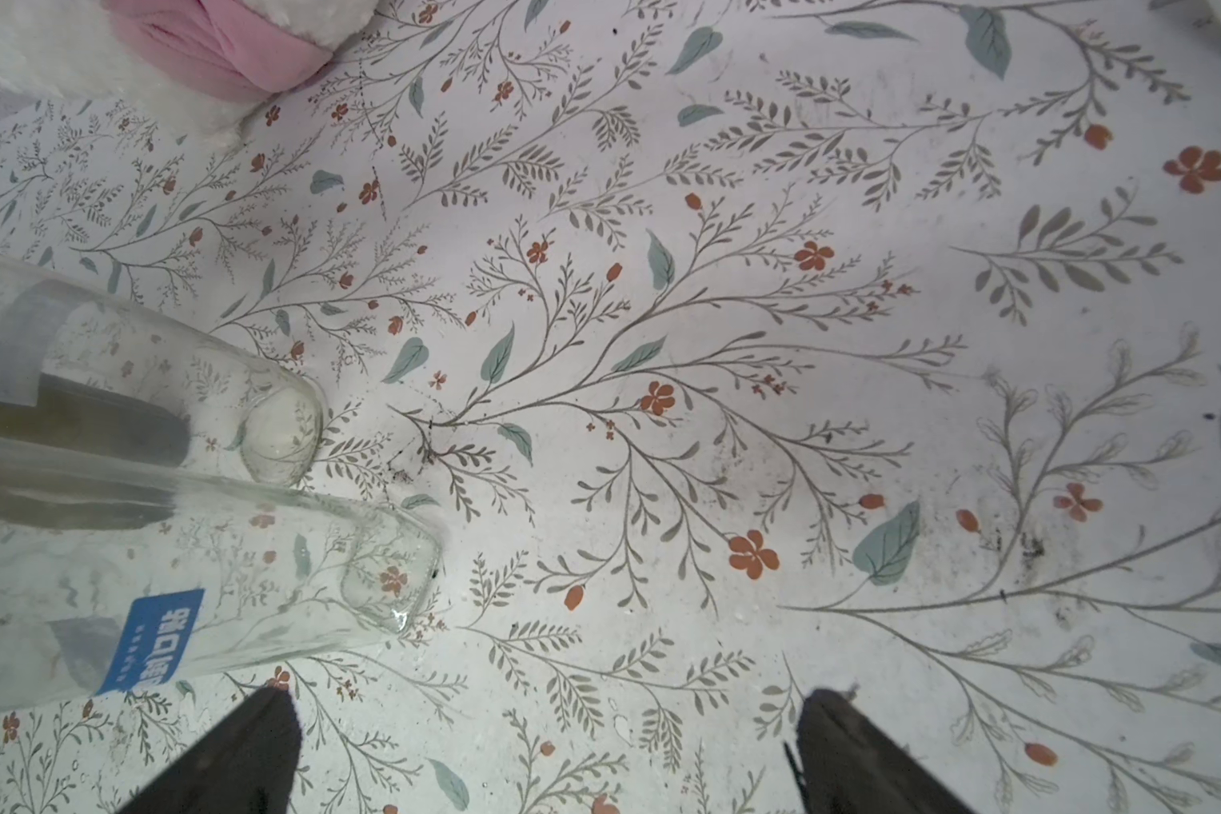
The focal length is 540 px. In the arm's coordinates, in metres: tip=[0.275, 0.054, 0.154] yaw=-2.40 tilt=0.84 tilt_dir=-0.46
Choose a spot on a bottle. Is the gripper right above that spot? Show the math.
Bottle: pixel (1, 576)
Where the gripper would land: (682, 651)
Gap right in the image ≈ -0.140 m
Gap up in the image ≈ 0.024 m
Image right, in the arm's axes = (cos(yaw), sin(yaw)) = (cos(-2.40), sin(-2.40)) = (-0.737, -0.675)
Image up, in the arm's axes = (-sin(yaw), cos(yaw)) = (0.675, -0.737)
Move = gap right × image right + gap up × image up = -0.140 × (-0.737, -0.675) + 0.024 × (0.675, -0.737) = (0.119, 0.077) m
New position = tip + move = (0.275, 0.054) + (0.119, 0.077) = (0.394, 0.131) m
Length of the move = √(0.119² + 0.077²) = 0.142 m
Lined up (within 0.02 m)? 0.142 ≥ 0.02, so no
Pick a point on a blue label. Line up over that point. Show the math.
Blue label: pixel (161, 619)
Where the gripper would land: (682, 651)
Gap right in the image ≈ -0.136 m
Gap up in the image ≈ 0.013 m
Image right, in the arm's axes = (cos(yaw), sin(yaw)) = (cos(-2.40), sin(-2.40)) = (-0.737, -0.675)
Image up, in the arm's axes = (-sin(yaw), cos(yaw)) = (0.675, -0.737)
Move = gap right × image right + gap up × image up = -0.136 × (-0.737, -0.675) + 0.013 × (0.675, -0.737) = (0.109, 0.082) m
New position = tip + move = (0.275, 0.054) + (0.109, 0.082) = (0.384, 0.136) m
Length of the move = √(0.109² + 0.082²) = 0.136 m
Already lined up (within 0.02 m)? 0.136 ≥ 0.02, so no
